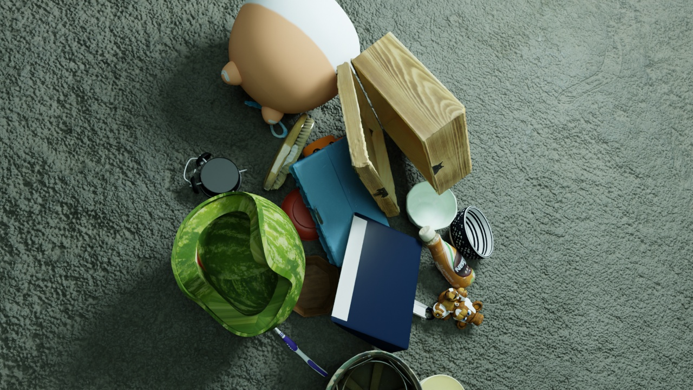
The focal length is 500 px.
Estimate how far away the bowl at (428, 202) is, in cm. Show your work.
Opposite edges: (406, 205), (457, 205)
Actual size parallel to the image plane ≈ 11.6 cm
Size in the image = 457 - 406 = 51 px
Distance from the camera = focal length × actual size / size in the image = 500 × 11.6 / 51 = 113.7 cm
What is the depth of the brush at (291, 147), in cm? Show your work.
Opposite edges: (309, 116), (267, 190)
Actual size parallel to the image plane ≈ 18.7 cm
Size in the image = √((309 - 267)² + (190 - 116)²) = 85 px
Distance from the camera = focal length × actual size / size in the image = 500 × 18.7 / 85 = 110.0 cm
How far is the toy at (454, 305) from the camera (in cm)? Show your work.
Opposite edges: (432, 308), (482, 308)
Actual size parallel to the image plane ≈ 11.0 cm
Size in the image = 482 - 432 = 50 px
Distance from the camera = focal length × actual size / size in the image = 500 × 11.0 / 50 = 110.0 cm
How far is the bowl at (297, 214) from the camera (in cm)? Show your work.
Opposite edges: (290, 191), (313, 240)
Actual size parallel to the image plane ≈ 11.7 cm
Size in the image = √((313 - 290)² + (240 - 191)²) = 54 px
Distance from the camera = focal length × actual size / size in the image = 500 × 11.7 / 54 = 108.3 cm
